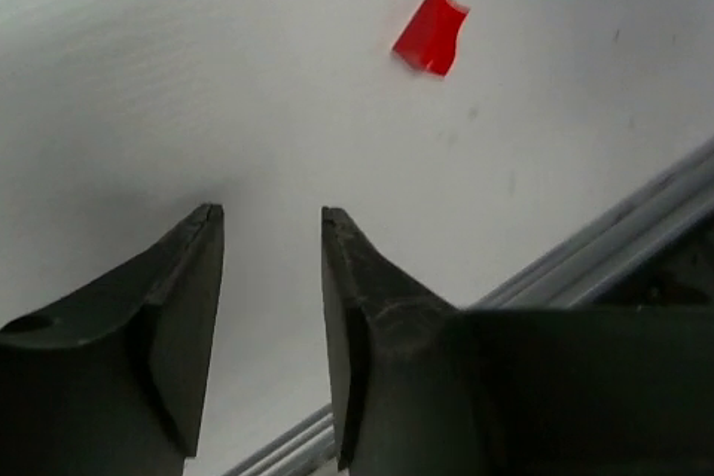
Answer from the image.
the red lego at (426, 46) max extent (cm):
3.1
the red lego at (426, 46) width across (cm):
2.0
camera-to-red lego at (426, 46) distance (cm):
23.3
